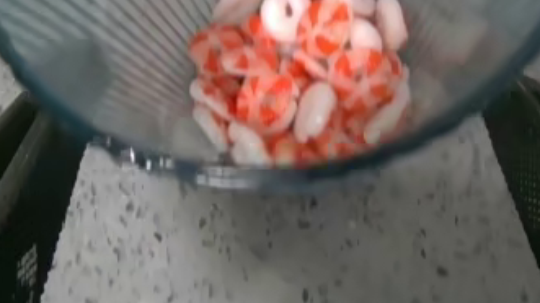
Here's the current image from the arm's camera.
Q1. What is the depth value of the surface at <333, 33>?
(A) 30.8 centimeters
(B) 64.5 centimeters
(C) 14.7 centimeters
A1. C

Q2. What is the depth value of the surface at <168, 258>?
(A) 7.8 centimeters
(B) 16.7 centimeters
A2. B

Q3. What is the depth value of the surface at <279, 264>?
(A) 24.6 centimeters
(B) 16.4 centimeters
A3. B

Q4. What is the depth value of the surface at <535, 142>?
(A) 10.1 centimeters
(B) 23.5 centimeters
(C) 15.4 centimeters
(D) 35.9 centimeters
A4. A

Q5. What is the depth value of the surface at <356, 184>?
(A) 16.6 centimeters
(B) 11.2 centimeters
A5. A

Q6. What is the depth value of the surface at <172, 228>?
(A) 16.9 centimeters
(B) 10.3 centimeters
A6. A

